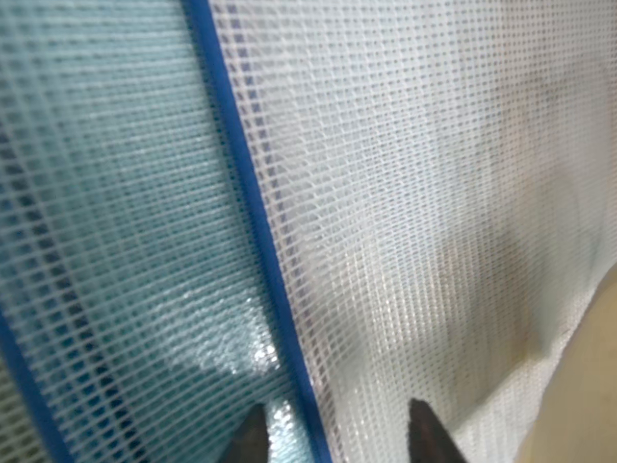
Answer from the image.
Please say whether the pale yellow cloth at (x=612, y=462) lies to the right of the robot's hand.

Yes.

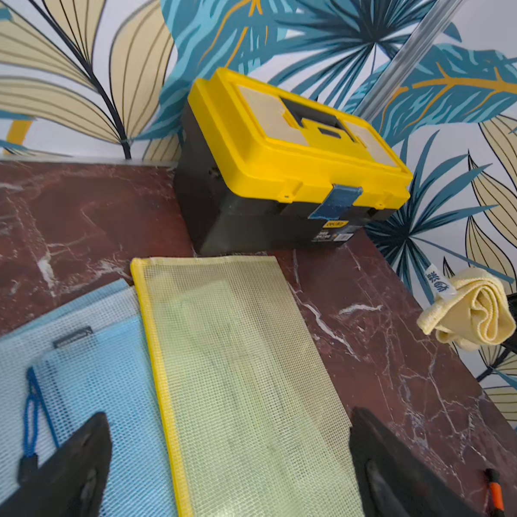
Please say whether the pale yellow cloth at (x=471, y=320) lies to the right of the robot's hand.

Yes.

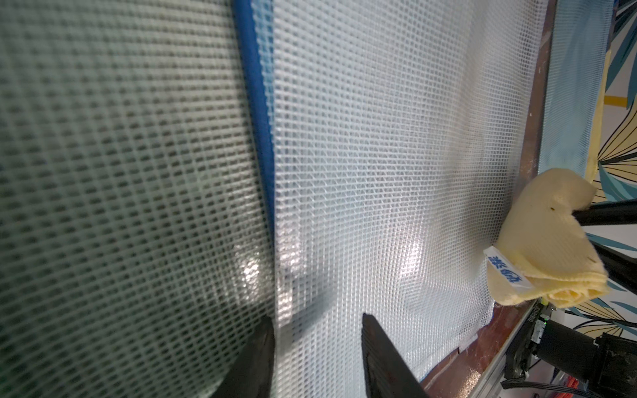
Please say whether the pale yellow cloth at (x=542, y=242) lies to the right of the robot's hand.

Yes.

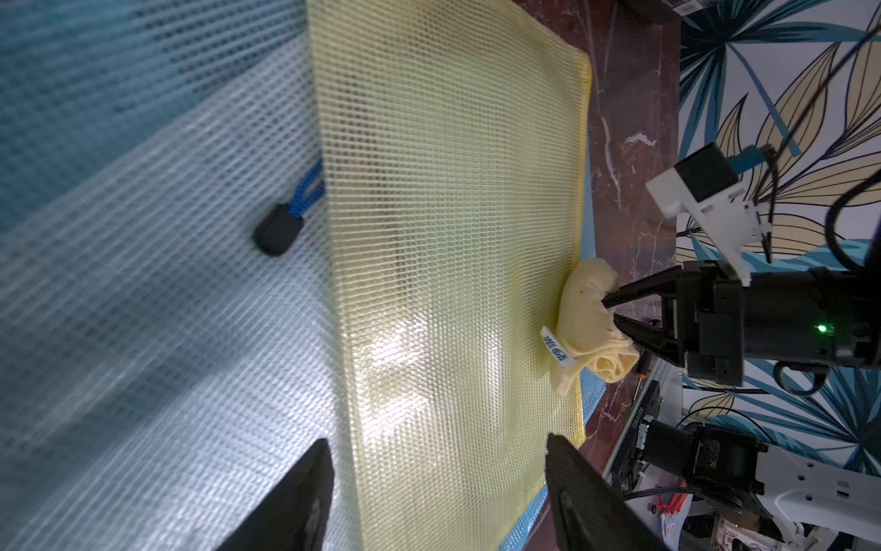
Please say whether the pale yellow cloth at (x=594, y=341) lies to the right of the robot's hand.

Yes.

